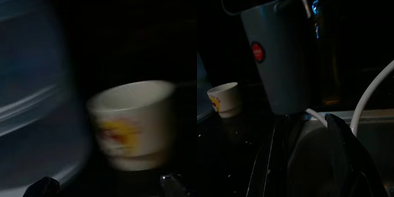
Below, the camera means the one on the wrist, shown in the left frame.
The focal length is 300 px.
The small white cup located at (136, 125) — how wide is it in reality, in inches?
3.6 in
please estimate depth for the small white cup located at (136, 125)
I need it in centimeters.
33.4 cm
